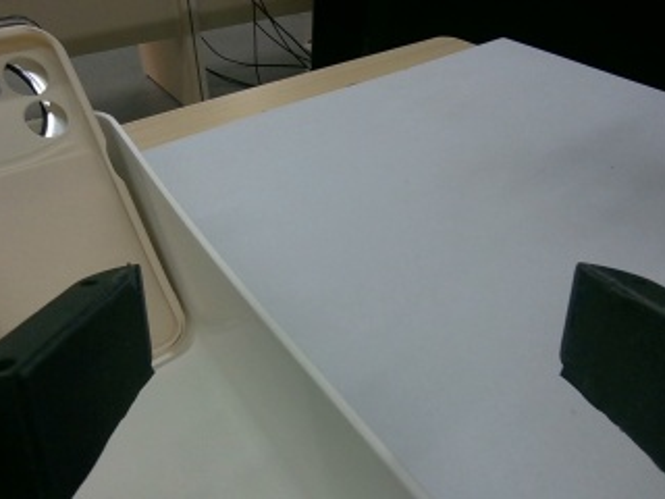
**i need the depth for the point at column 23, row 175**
It's 21.4 centimetres away.

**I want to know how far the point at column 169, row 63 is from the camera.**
That's 180.1 centimetres.

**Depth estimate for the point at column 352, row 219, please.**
Roughly 33.1 centimetres from the viewpoint.

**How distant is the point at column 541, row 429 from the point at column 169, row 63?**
194.5 centimetres or so.

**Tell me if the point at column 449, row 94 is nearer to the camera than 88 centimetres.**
Yes.

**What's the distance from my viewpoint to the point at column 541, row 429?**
It's 22.1 centimetres away.

